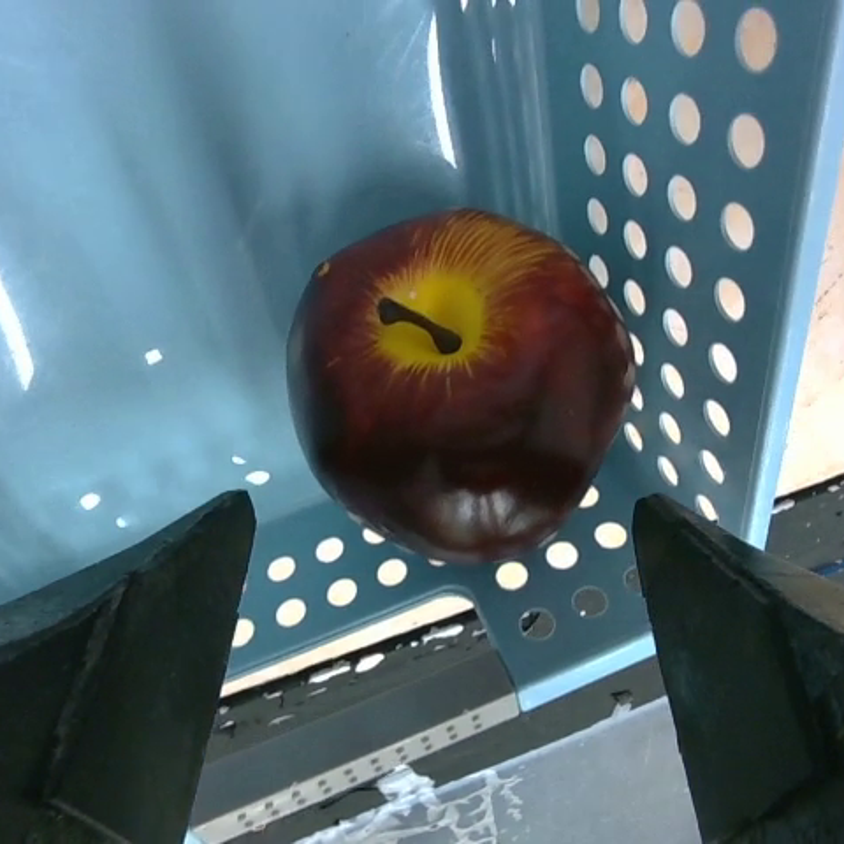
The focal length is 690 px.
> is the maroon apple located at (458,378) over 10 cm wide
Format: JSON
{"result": false}
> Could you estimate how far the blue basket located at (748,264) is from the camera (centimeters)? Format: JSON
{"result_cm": 11.9}
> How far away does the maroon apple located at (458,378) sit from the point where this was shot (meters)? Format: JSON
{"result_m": 0.126}
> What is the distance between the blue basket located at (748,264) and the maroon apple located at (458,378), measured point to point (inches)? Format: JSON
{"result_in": 2.2}
